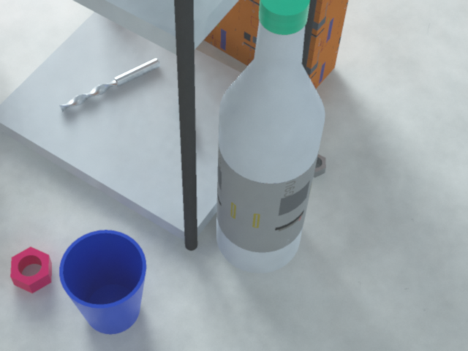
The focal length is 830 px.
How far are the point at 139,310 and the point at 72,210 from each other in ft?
0.408

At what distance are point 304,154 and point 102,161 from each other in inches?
9.86

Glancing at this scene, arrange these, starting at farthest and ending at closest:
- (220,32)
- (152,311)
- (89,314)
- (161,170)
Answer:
(220,32) → (161,170) → (152,311) → (89,314)

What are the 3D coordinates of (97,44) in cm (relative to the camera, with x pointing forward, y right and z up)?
(84.6, -13.9, 13.3)

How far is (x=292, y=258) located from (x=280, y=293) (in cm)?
3.6

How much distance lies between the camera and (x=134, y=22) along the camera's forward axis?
1.751ft

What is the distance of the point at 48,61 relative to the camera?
0.833 metres

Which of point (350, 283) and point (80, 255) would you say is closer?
point (80, 255)

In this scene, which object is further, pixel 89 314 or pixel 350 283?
pixel 350 283

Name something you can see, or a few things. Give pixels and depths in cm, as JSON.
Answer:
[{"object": "cup", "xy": [104, 278], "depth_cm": 71.1}, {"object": "bottle", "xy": [268, 145], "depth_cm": 57.2}]

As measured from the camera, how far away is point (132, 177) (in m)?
0.763

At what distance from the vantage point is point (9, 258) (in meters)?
0.734

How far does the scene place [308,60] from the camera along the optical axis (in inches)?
31.02

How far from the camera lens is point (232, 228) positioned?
2.240ft

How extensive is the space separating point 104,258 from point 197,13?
248 mm

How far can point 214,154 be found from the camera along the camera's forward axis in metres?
0.779

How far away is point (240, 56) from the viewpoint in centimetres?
85.5

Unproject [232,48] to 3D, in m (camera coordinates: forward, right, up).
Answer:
(0.853, -0.001, 0.130)
